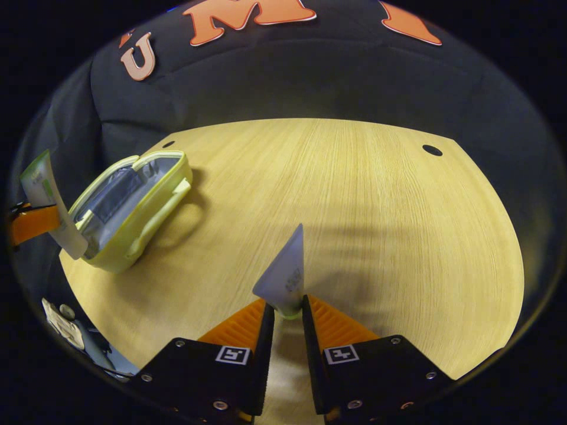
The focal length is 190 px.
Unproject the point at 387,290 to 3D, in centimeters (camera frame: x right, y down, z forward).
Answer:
(11.2, 9.3, 16.6)

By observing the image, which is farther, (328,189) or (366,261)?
(328,189)

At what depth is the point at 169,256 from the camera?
0.776 ft

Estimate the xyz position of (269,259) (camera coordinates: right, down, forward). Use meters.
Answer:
(-0.017, 0.062, 0.217)

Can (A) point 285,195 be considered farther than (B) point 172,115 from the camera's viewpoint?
No

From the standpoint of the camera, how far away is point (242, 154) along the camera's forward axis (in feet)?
1.349

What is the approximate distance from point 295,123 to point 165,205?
0.435 meters

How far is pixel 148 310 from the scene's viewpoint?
0.576ft

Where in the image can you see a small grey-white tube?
(286, 274)

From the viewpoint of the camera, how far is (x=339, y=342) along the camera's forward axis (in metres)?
0.070

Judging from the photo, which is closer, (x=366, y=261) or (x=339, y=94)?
(x=366, y=261)

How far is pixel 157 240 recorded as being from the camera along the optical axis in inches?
10.31

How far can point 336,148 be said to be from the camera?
1.244ft

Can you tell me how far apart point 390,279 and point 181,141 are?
0.731 m

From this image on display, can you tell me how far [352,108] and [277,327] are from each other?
0.584 meters

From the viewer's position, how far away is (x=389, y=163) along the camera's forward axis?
0.323 metres

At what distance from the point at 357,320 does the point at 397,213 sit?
0.173 metres

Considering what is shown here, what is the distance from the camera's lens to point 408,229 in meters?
0.215
